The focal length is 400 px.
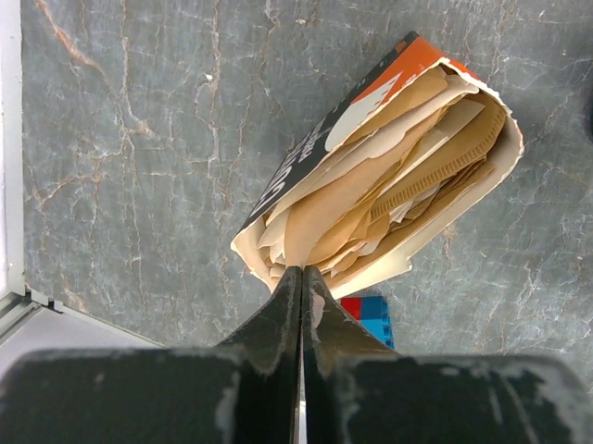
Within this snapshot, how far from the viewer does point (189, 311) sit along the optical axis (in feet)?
1.386

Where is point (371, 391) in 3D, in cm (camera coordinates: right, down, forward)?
(0.6, 1.3, 3.1)

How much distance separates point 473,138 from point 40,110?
0.345 m

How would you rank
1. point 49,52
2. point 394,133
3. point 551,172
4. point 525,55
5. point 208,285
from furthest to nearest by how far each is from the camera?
point 208,285 > point 49,52 > point 551,172 > point 525,55 > point 394,133

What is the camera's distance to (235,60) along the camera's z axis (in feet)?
0.952

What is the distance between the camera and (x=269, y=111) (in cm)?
30.3

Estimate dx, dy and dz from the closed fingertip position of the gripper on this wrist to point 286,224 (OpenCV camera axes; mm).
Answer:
(-7, -18, 40)

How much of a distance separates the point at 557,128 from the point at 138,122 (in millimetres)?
314

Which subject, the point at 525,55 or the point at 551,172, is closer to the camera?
the point at 525,55

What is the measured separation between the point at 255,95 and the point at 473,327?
27.7 cm

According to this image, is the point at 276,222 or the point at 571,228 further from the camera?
the point at 571,228

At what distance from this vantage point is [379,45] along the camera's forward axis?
266 mm

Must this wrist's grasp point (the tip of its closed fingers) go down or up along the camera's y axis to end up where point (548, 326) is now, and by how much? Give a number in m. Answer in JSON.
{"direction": "down", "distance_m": 0.072}

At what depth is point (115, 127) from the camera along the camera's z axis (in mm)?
336

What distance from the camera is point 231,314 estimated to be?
0.412 meters

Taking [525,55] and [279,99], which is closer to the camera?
[525,55]

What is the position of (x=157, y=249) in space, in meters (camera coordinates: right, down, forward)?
(-0.134, 0.026, 0.391)

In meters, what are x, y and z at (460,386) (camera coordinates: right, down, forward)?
(0.013, 0.013, 0.031)

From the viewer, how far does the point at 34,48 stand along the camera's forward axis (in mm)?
317

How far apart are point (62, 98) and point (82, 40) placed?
0.054 metres

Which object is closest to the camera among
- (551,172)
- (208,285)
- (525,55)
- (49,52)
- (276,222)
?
(276,222)

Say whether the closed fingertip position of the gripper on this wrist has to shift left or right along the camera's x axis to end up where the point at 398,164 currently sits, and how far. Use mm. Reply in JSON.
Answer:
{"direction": "right", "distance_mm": 44}

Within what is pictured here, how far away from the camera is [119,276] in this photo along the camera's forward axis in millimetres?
418

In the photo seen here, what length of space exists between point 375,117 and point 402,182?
0.038 metres

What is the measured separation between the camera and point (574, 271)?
31.4 cm

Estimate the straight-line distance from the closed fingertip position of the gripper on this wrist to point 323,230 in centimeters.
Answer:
4.3

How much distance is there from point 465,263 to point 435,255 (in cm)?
2.6
